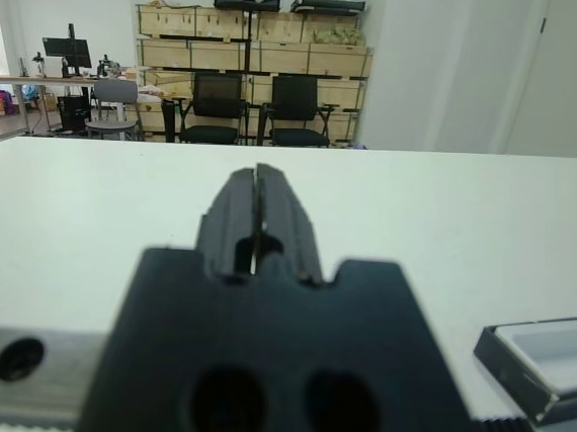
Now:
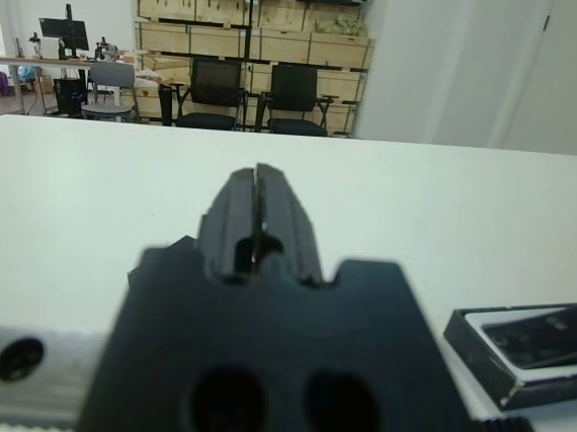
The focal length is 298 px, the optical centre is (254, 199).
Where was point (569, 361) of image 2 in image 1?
out of view
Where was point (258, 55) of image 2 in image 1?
[258, 67]
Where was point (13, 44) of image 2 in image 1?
[17, 63]
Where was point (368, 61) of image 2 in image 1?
[368, 69]
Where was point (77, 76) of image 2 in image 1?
[80, 93]
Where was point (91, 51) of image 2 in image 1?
[94, 68]
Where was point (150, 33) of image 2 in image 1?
[151, 50]
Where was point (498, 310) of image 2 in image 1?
[525, 324]
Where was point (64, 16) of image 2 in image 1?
[67, 35]
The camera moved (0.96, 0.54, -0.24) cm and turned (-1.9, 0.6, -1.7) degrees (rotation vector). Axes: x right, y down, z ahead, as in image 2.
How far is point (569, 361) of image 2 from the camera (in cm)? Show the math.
In image 1: out of view, so can't triangulate
Depth ≈ 14.7 cm
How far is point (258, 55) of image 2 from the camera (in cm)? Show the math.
In image 1: (258, 67)
Lens distortion: small
With the camera's turn undone = (258, 67) rotated by (1.9, -0.6, 1.7) degrees = (259, 55)
Shift in x = 259 − 258 = 1 px, too small to triangulate
Depth ≈ 295.2 cm
